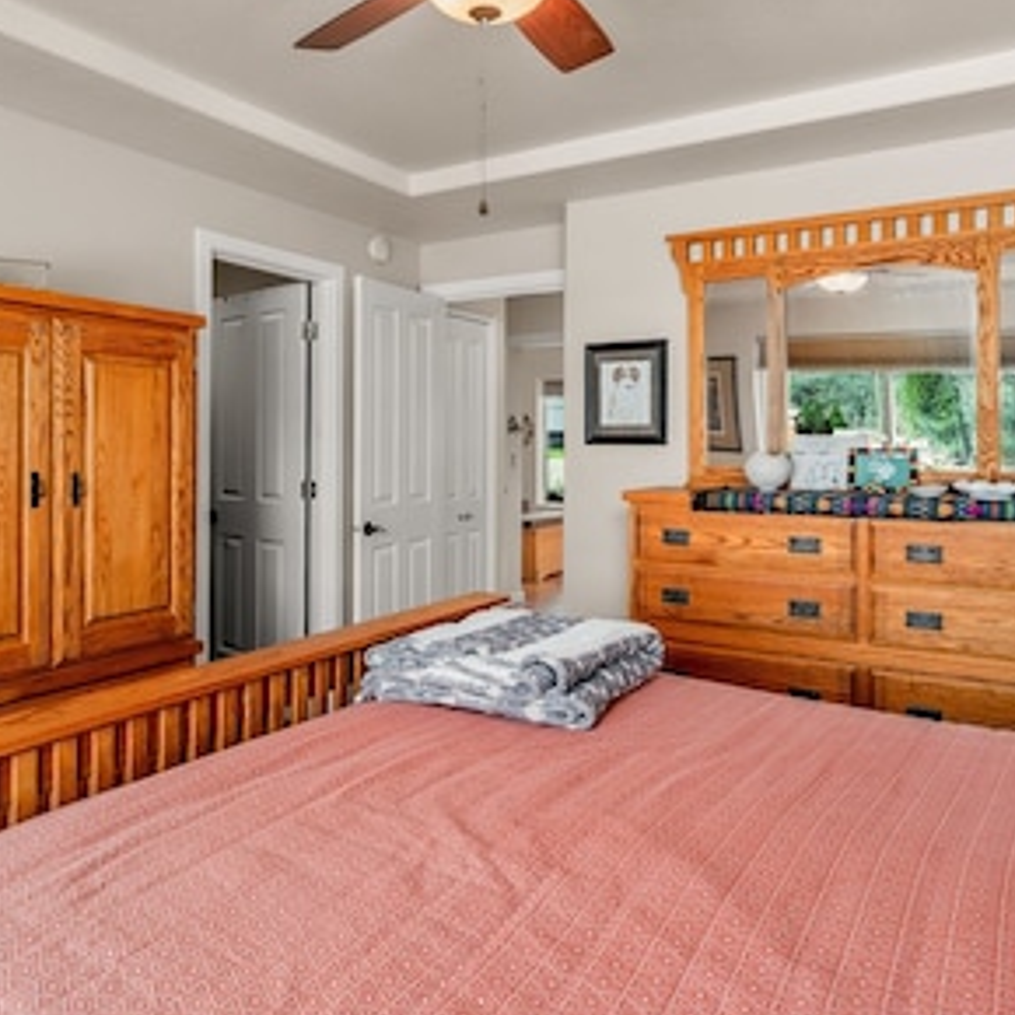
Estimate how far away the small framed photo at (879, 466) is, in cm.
354.7
